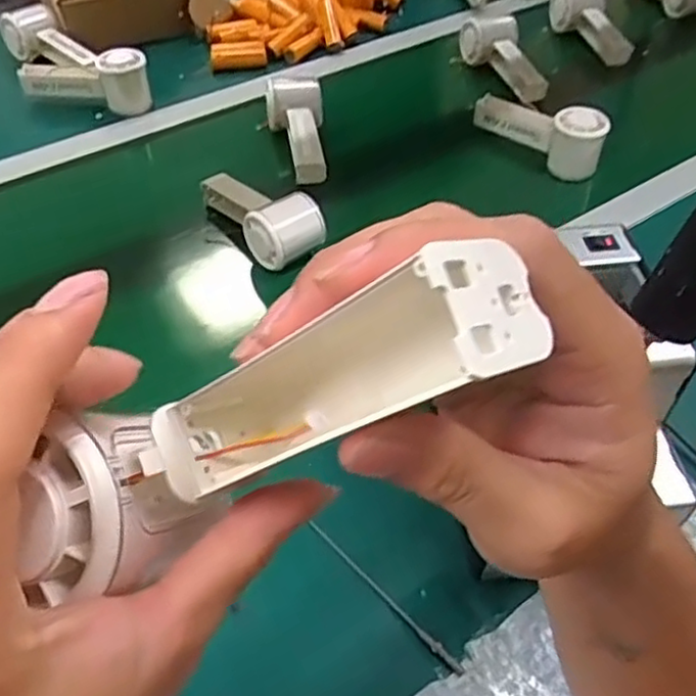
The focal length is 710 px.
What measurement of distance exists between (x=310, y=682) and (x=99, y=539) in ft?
0.988

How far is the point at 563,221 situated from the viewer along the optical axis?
0.800 m

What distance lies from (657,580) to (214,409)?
15.7 centimetres

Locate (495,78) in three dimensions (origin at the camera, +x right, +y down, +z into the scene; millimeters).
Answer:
(195, -356, 949)

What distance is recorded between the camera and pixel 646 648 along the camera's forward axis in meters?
0.253

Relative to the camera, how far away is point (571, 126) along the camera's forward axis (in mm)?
750

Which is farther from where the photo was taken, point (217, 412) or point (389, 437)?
point (217, 412)

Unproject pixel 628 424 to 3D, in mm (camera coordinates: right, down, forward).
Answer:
(71, 19, 178)

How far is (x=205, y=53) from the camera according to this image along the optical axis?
955 mm

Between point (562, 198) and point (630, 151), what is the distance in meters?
0.664

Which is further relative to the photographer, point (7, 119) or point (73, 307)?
point (7, 119)

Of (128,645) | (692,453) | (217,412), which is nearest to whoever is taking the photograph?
(128,645)

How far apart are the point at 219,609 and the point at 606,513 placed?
0.106 metres

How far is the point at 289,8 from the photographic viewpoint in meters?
0.990

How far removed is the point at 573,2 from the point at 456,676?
3.086 feet

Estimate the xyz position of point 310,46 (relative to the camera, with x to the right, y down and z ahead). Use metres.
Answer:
(-0.050, -0.403, 0.963)

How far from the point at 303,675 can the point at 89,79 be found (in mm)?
715

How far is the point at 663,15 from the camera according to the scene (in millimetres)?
1119

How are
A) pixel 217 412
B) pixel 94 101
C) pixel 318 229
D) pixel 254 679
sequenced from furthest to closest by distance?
pixel 94 101 > pixel 318 229 > pixel 254 679 > pixel 217 412

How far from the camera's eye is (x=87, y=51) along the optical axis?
3.033 feet

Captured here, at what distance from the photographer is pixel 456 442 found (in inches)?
6.52

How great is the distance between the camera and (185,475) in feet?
0.612
